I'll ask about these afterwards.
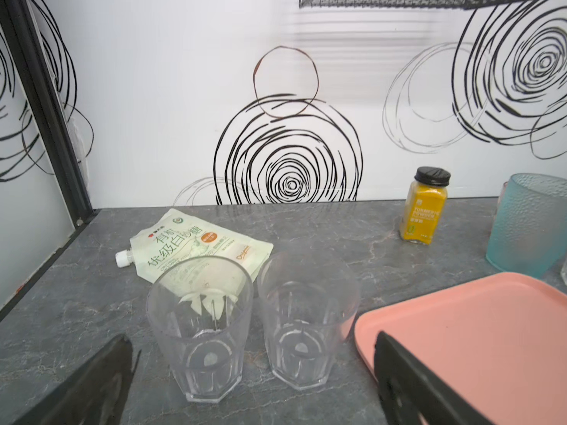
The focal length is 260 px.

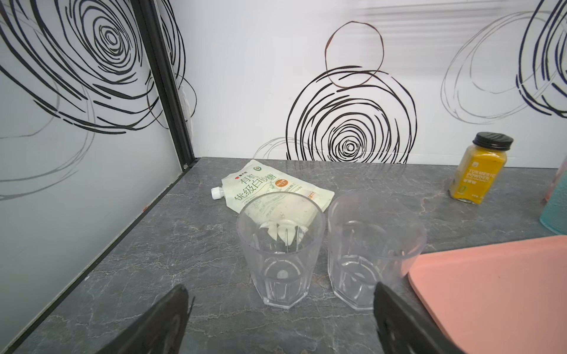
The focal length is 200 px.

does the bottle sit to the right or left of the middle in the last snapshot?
Right

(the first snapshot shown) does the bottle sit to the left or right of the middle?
Right

